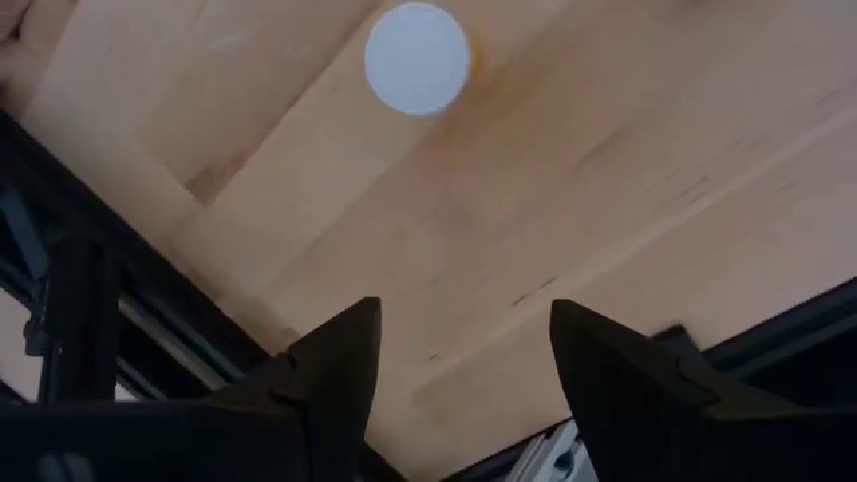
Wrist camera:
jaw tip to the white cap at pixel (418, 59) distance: 7 centimetres
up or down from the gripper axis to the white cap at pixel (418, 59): up
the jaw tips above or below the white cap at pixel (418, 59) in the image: below
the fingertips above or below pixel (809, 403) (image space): above
